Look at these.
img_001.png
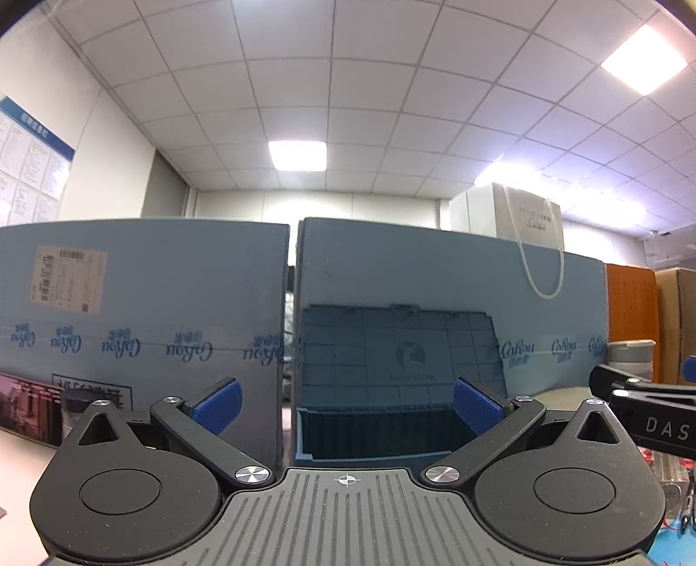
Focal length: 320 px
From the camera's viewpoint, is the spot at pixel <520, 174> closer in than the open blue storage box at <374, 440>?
No.

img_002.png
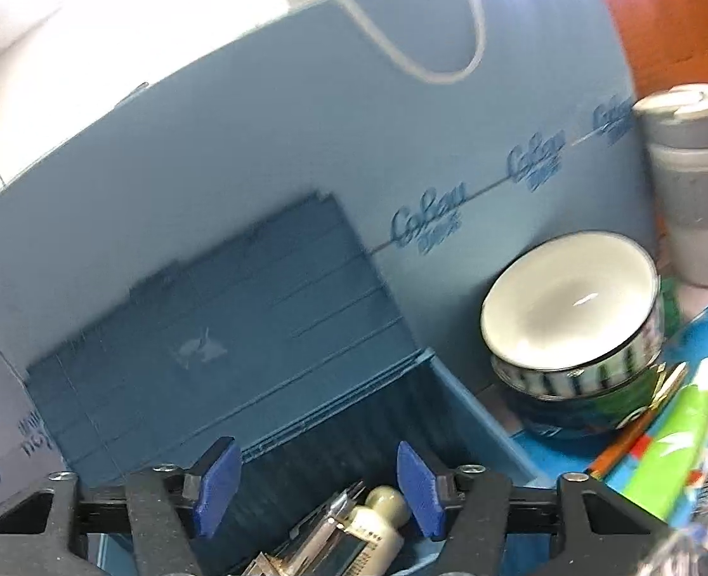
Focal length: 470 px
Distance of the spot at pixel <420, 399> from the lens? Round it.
0.24 meters.

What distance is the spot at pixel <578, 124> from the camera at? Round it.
0.28 meters.

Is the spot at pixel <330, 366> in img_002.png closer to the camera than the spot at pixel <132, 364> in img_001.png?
Yes.

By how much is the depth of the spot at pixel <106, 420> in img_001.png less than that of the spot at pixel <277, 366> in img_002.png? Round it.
0.16 meters.

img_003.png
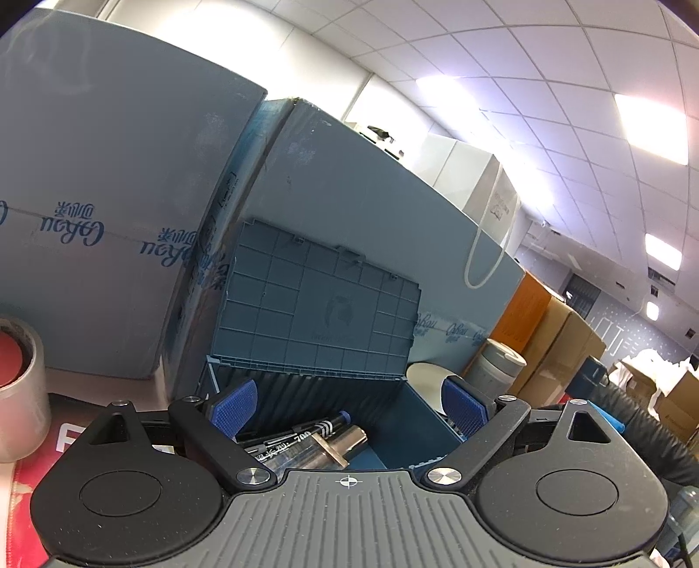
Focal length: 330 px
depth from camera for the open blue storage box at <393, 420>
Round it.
0.33 meters.

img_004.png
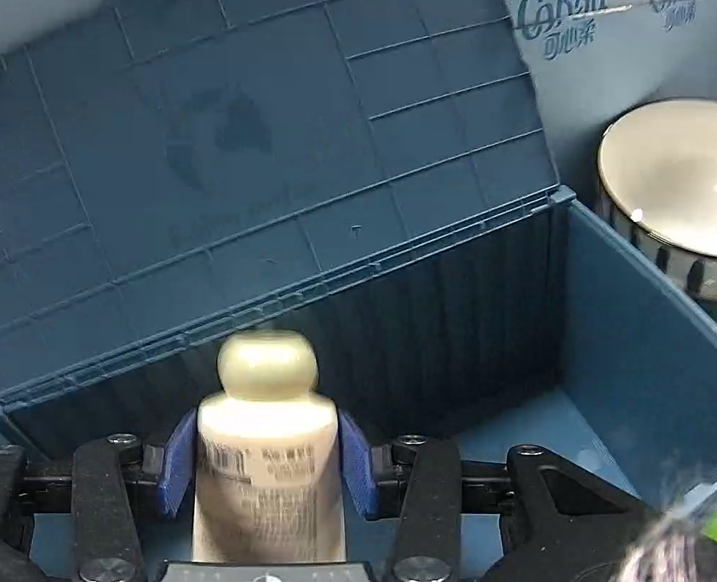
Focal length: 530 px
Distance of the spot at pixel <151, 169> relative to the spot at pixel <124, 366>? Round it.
0.05 meters.

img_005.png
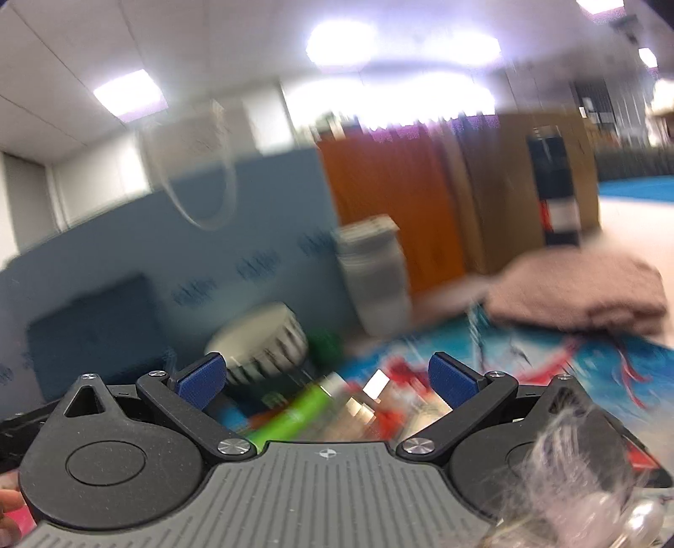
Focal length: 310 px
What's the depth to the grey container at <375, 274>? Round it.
0.37 meters.

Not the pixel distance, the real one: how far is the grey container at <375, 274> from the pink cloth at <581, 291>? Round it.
0.25 meters.

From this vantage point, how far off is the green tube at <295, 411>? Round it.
0.28 meters.

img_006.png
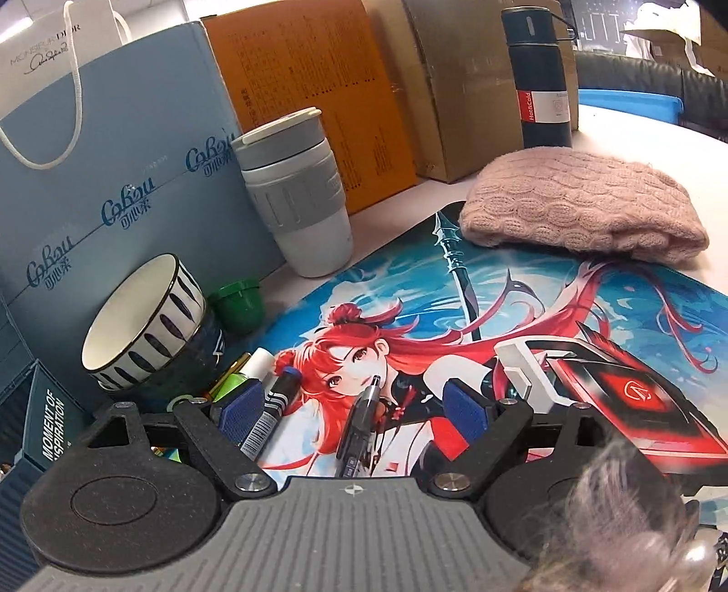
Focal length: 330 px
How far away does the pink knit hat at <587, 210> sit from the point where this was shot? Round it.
0.21 meters.

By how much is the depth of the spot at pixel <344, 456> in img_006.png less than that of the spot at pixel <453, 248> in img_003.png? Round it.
0.19 meters.

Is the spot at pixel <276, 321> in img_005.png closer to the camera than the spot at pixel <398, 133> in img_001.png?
Yes.

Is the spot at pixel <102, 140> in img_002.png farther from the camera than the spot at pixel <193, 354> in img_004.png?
Yes.

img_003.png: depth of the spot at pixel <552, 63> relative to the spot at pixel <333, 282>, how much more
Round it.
1.27 meters.

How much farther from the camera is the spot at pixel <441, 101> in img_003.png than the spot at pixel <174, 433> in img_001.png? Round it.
3.32 meters.

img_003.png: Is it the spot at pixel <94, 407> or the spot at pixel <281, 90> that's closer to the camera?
The spot at pixel <94, 407>.

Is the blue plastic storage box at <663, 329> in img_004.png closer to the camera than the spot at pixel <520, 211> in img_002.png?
Yes.

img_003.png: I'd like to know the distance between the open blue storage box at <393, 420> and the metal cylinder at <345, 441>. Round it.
0.10 meters.

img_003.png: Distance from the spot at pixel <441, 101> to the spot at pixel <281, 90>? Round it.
1.95 meters.

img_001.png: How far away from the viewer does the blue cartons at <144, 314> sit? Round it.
0.30 meters.

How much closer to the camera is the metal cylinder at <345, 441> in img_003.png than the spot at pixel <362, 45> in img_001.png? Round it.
1.44 meters.

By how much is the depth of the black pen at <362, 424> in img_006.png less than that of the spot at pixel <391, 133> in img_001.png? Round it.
2.68 meters.

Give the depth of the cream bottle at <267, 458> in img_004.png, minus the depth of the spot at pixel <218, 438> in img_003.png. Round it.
0.03 meters.

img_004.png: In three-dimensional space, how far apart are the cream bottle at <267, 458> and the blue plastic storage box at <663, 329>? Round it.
0.12 meters.

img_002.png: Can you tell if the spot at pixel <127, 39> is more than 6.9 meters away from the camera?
No.

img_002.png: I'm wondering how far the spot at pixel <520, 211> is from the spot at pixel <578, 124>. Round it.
0.08 meters.

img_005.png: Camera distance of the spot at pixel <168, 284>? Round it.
0.35 meters.

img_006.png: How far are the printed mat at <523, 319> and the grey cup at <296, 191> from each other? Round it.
0.20 meters.

